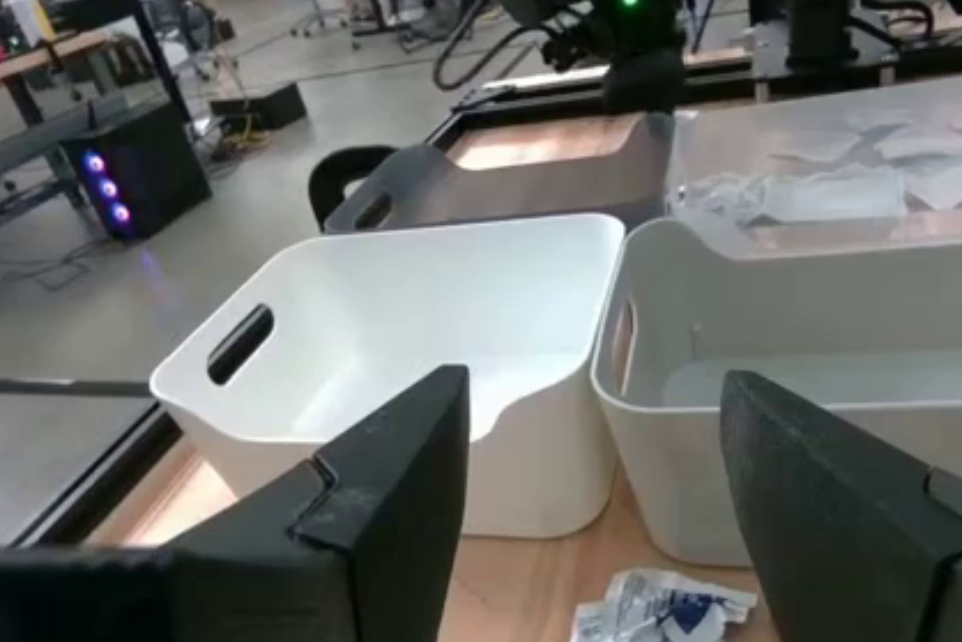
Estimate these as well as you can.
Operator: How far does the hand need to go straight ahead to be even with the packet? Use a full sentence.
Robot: In the pointing direction, the distance still to close between the jaws and the packet is 10.5 cm.
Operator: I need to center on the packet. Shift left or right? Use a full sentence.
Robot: The lateral correction needed for the packet is to the right.
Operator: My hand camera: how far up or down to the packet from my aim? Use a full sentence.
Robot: In end-effector coordinates, the vertical delta from the gripper's pointing axis to the packet is 14.8 cm down.
